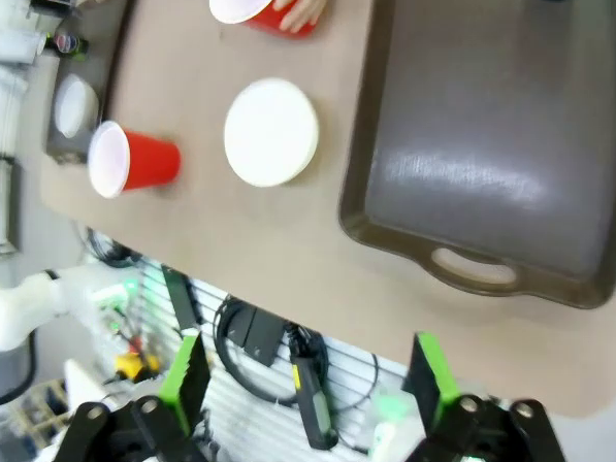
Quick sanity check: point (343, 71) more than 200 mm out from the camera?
Yes
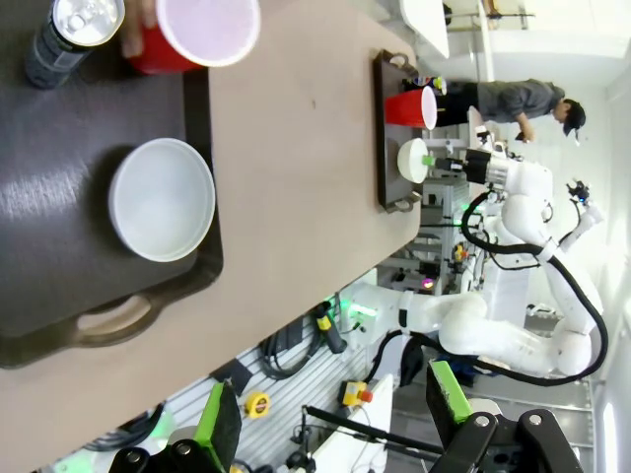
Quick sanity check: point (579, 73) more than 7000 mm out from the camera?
No
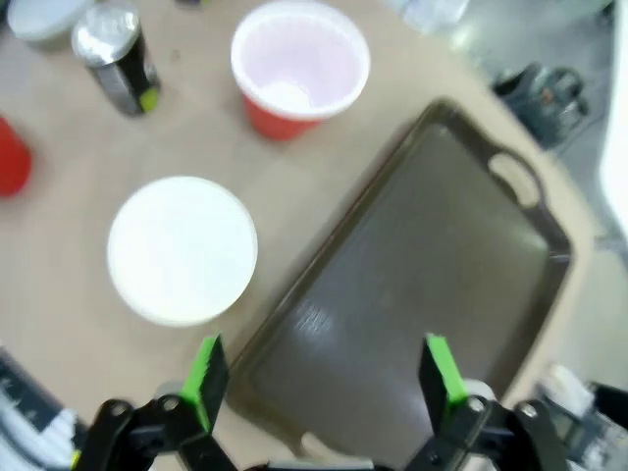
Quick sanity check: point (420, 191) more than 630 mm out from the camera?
No
